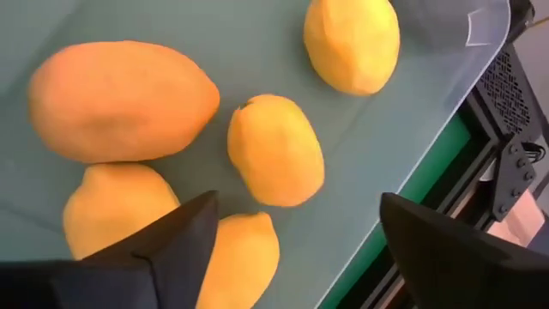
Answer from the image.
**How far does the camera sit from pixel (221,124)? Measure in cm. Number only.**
17.4

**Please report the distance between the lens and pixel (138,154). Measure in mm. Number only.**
123

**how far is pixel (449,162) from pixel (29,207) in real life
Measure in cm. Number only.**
30.7

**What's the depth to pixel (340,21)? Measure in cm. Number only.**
15.1

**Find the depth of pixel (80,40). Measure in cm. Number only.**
14.1

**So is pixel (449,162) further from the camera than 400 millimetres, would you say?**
No.

